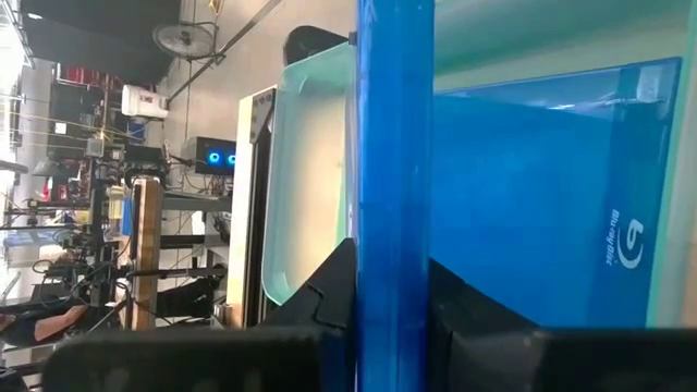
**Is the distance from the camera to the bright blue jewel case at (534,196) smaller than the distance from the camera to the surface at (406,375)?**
no

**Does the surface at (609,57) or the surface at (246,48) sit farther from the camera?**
the surface at (246,48)

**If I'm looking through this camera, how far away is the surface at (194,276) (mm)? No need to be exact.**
2739 mm

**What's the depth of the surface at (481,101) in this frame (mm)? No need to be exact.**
186 mm

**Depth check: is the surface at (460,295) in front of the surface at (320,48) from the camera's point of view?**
yes

